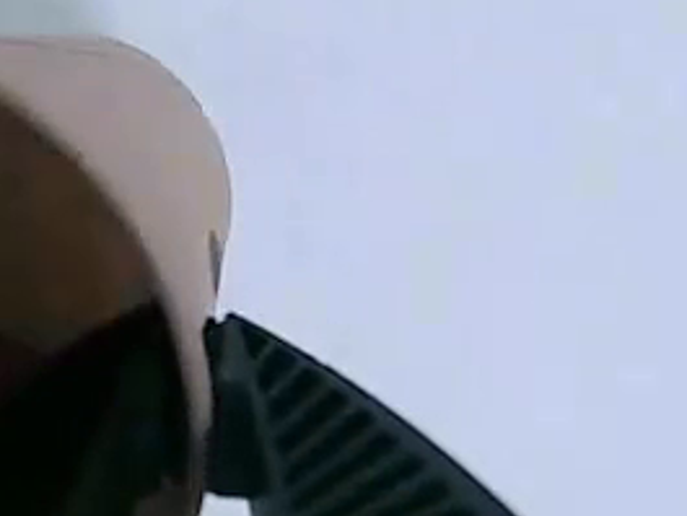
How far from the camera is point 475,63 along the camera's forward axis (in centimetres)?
22.5

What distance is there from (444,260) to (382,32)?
0.05m

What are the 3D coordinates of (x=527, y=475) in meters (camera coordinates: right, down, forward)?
(0.038, 0.045, 0.246)

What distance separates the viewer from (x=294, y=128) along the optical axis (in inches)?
8.55

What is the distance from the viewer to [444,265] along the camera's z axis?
0.23 metres

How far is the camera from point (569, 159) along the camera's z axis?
0.769 ft

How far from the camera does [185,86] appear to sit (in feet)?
0.69

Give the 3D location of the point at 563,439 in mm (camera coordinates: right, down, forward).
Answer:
(45, 37, 247)

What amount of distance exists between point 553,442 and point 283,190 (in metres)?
0.08

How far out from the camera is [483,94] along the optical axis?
22.6 centimetres

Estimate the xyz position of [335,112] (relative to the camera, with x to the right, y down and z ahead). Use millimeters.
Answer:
(-1, -27, 219)

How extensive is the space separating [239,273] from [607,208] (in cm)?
7.6

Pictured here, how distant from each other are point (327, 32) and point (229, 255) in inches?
1.79

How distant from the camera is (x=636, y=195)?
24.0cm

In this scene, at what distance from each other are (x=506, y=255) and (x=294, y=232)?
4.4 centimetres

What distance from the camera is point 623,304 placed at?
0.803 ft

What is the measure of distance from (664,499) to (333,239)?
9.5 cm

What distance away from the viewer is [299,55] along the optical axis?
8.45 inches
